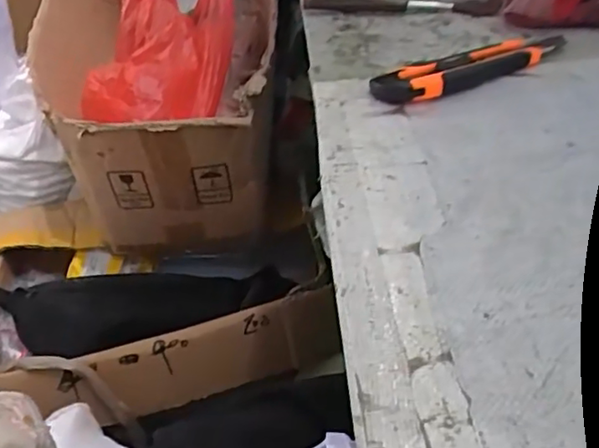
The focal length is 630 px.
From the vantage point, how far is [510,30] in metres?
0.549

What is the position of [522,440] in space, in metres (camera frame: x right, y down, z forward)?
(0.101, 0.098, 0.283)

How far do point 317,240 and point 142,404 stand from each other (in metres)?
0.267

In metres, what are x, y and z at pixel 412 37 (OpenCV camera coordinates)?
(0.101, -0.167, 0.558)

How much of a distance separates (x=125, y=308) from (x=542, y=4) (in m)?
0.549

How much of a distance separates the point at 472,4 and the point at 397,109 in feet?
0.587

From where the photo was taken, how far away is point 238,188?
718 millimetres

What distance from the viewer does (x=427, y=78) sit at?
471 millimetres

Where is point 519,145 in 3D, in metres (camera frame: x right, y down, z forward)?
(0.154, -0.055, 0.436)

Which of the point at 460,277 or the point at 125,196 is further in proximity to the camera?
the point at 125,196

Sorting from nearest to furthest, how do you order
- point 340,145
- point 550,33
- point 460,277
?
point 460,277 < point 340,145 < point 550,33

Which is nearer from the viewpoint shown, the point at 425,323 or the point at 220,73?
the point at 425,323

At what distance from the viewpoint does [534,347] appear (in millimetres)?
321

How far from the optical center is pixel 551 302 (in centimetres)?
33.9

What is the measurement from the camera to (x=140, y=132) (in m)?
0.633

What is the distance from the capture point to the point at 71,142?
2.165 ft

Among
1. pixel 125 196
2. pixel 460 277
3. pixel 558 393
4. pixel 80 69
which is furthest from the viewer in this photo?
pixel 80 69

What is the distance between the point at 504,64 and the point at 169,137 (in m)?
0.330

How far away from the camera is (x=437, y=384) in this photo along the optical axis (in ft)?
0.982

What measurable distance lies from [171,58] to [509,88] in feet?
1.407

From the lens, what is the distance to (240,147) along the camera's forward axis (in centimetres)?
66.7

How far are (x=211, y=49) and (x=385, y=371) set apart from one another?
1.870ft

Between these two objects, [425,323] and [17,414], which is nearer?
[17,414]
